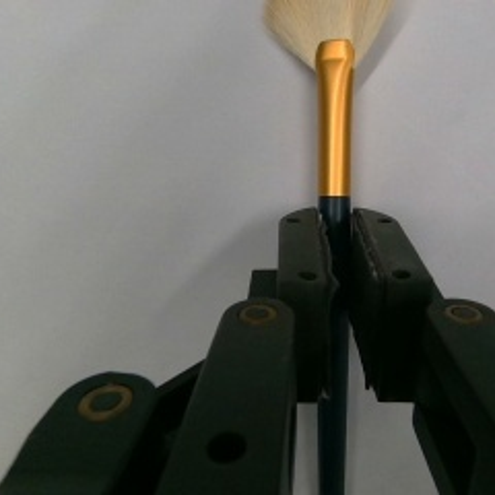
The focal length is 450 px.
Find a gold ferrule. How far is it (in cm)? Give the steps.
Position in the image: (333, 58)
Opposite edges: (335, 40), (335, 194)
Apparent size = 194 - 40 = 154 px
True size: about 3.3 cm
Depth = focal length * true size / apparent size = 450 * 3.3 / 154 = 9.6 cm
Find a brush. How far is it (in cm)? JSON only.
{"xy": [328, 29], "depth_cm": 9.5}
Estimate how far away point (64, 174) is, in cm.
10.3
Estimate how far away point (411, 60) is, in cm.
10.7
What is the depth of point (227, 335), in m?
0.064
